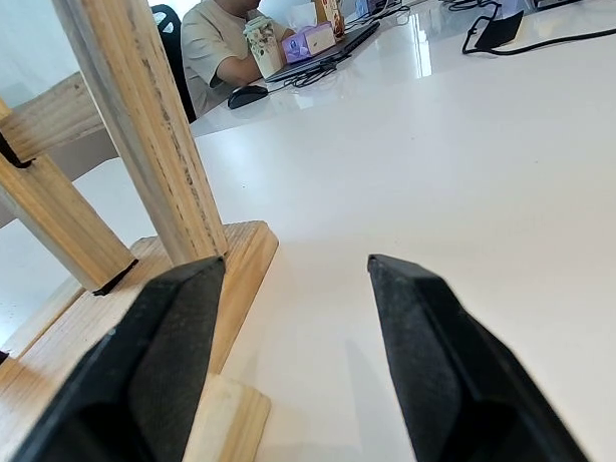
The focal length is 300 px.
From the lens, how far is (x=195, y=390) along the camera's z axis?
7.7cm

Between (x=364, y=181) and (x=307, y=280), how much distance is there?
0.115 metres

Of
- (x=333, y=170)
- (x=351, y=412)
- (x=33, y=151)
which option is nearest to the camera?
(x=351, y=412)

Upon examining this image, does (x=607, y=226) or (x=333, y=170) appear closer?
(x=607, y=226)

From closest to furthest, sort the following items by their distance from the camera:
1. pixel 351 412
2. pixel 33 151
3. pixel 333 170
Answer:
pixel 351 412 → pixel 33 151 → pixel 333 170

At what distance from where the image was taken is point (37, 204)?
0.667ft

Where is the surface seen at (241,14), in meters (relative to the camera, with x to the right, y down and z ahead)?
(-0.240, -0.780, 1.139)

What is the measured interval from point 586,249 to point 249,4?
4.291 ft

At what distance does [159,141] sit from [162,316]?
0.117 metres

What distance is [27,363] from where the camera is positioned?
190 millimetres

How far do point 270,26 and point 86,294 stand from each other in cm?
93.6

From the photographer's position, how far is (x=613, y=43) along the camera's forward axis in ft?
0.986

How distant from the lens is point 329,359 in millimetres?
144

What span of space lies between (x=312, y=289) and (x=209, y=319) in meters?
0.102

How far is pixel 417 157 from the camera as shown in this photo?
0.264 metres

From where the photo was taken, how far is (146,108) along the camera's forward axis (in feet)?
0.480

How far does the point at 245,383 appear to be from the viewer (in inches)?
5.89

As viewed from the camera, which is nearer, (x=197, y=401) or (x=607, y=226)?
(x=197, y=401)

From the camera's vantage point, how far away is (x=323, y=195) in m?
0.272

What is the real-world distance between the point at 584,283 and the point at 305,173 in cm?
24.0

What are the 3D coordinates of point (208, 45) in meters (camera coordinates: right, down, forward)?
(-0.333, -0.620, 1.052)

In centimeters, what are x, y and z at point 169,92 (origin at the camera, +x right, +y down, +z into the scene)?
(-7.0, -7.0, 15.8)

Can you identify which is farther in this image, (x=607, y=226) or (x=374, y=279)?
(x=607, y=226)
